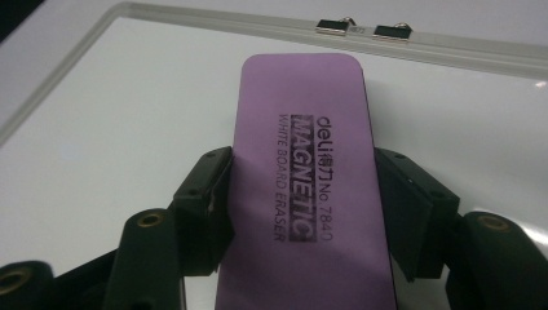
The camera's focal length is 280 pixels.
<question>Tell me how far into the scene the spot at (416,70) sits, measured from the camera. In inches, please.</question>
<answer>5.4 inches</answer>
<question>Find the depth of the spot at (69,125). In inches, please.</question>
<answer>8.0 inches</answer>
<question>Does the purple magnetic whiteboard eraser near (304,175) lie beyond 5 inches of the camera? True or false?</question>
<answer>false</answer>
<question>Estimate the camera's range to the spot at (363,239). In inches, please.</question>
<answer>3.0 inches</answer>
<question>For this image, determine the depth of the spot at (113,164). In inches, please.</question>
<answer>6.7 inches</answer>
<question>In this picture, how far from the camera is the spot at (318,65)? In inches, please.</question>
<answer>4.0 inches</answer>
<question>I wonder if the spot at (132,105) is further away from the camera than the spot at (204,265). True or false?</question>
<answer>true</answer>
